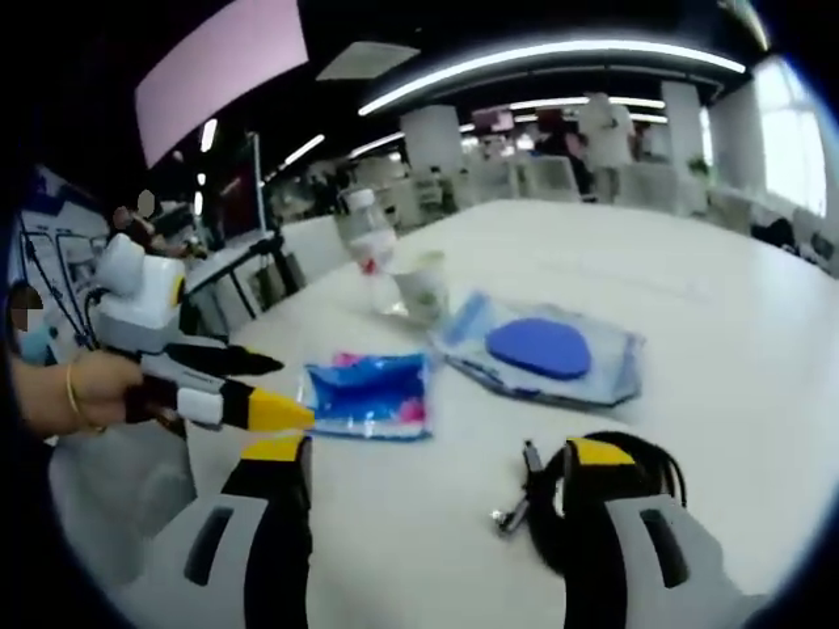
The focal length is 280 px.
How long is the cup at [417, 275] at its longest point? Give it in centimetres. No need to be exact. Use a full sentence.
The estimate for the length of the cup at [417, 275] is 9 centimetres.
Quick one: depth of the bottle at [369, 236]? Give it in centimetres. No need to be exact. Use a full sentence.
The camera is separated from the bottle at [369, 236] by 34 centimetres.
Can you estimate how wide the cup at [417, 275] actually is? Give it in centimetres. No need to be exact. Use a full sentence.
The estimated width of the cup at [417, 275] is 5 centimetres.
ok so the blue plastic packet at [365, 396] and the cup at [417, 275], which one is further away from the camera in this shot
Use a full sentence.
Between the blue plastic packet at [365, 396] and the cup at [417, 275], the greater distance from the camera belongs to the cup.
